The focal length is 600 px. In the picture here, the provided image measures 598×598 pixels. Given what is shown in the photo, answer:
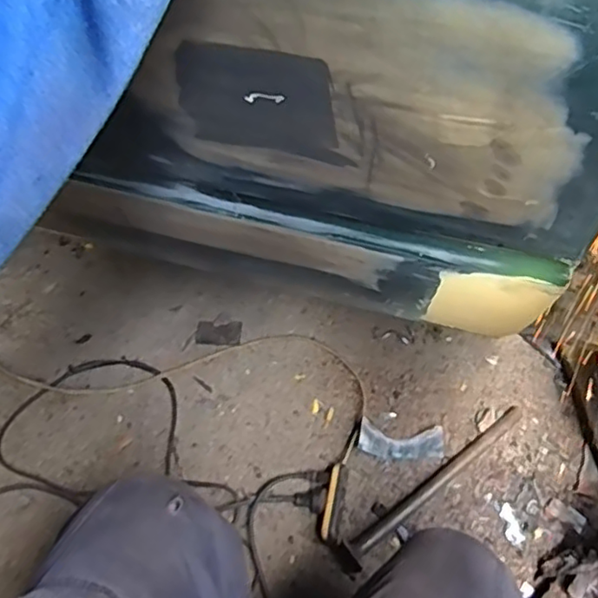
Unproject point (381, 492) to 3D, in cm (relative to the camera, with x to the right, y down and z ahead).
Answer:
(13.7, 31.0, 99.3)

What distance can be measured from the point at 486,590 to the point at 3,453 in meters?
0.816

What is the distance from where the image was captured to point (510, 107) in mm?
327

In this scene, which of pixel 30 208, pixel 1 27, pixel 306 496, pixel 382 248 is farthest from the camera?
pixel 306 496

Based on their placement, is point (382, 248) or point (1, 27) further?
point (382, 248)

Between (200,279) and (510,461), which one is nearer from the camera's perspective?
(510,461)

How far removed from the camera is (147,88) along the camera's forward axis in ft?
1.385

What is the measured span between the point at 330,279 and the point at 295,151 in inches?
7.41

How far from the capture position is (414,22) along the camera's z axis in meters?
0.309

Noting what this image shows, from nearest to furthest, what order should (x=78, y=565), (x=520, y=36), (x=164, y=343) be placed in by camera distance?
(x=520, y=36)
(x=78, y=565)
(x=164, y=343)

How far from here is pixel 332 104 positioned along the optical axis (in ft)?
1.215

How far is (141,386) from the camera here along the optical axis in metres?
1.128

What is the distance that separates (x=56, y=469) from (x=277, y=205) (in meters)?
0.755

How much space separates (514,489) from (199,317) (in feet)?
2.138

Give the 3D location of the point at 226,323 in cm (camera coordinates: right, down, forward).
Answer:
(-13.4, 4.3, 119.7)

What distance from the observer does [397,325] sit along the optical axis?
45.41 inches

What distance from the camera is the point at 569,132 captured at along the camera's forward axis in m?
0.327

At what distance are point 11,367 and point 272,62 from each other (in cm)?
98.3

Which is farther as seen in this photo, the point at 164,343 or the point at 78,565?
the point at 164,343

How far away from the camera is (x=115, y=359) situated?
116.5cm

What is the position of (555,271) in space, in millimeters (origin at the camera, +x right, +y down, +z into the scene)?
(199, -21, 443)

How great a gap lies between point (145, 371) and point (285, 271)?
24.36 inches

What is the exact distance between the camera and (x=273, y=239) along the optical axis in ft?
1.761
